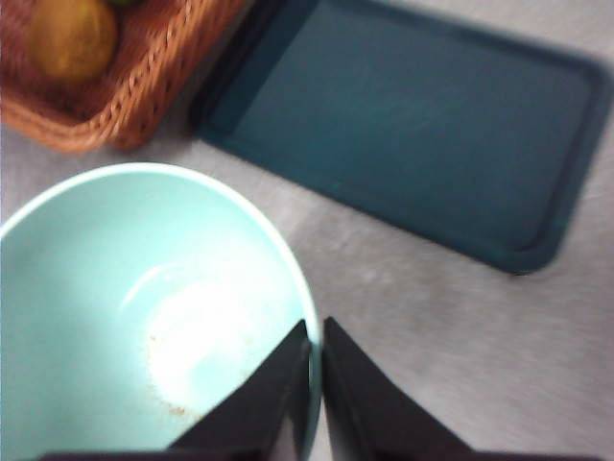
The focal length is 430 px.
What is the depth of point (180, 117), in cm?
32.9
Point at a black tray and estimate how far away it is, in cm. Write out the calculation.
Position in the image: (455, 132)
Opposite edges: (237, 36), (582, 179)
Size in pixels = √((582 − 237)² + (179 − 36)²) = 373 px
True size ≈ 26.6 cm
Distance = focal length × true size / size in pixels = 430 × 26.6 / 373 = 30.7 cm
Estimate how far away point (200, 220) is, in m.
0.153
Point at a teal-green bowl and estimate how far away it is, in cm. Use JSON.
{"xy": [152, 288], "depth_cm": 17.3}
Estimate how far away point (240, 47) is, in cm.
33.9
